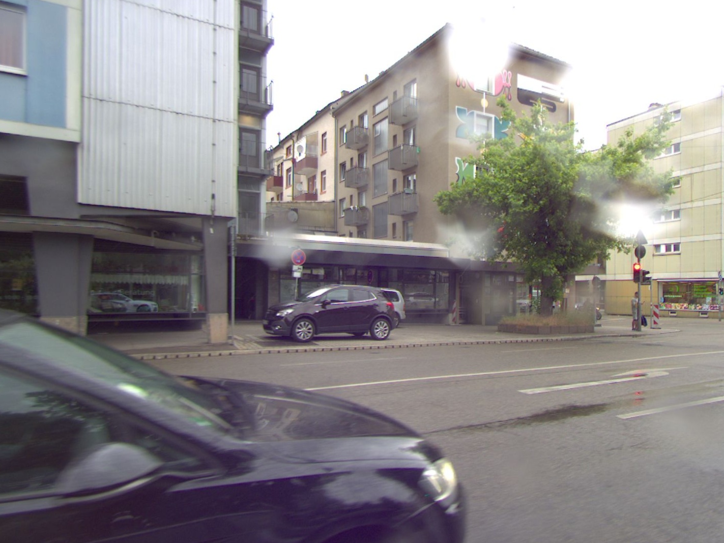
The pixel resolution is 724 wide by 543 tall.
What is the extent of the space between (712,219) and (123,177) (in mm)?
47200

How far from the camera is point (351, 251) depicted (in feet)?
72.7

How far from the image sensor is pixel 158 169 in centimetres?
1278

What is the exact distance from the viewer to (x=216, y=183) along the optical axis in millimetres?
13411

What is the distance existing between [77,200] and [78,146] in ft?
3.96

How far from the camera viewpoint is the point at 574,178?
17.4m

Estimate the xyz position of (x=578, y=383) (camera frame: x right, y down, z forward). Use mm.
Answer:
(3296, 1647, 7460)

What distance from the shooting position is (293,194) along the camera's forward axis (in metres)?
45.5

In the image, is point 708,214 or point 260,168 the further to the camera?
point 708,214

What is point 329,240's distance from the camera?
949 inches

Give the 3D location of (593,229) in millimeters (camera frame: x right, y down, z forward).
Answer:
(10211, -1774, 21714)

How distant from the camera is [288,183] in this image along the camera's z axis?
48586 mm

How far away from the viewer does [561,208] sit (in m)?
18.8

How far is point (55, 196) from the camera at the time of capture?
1180 cm

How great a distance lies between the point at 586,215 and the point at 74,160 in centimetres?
1867

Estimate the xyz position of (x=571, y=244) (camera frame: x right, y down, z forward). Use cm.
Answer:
(862, -106, 2023)

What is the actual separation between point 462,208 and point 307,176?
94.9 feet

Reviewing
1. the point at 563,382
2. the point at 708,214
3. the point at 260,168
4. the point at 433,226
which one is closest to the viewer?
the point at 563,382

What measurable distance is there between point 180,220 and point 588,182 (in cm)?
1338

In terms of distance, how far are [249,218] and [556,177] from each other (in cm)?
1312

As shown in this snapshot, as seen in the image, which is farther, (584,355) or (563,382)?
(584,355)

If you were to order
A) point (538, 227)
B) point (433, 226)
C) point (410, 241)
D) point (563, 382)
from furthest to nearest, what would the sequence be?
1. point (433, 226)
2. point (410, 241)
3. point (538, 227)
4. point (563, 382)

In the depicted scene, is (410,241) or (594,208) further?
(410,241)
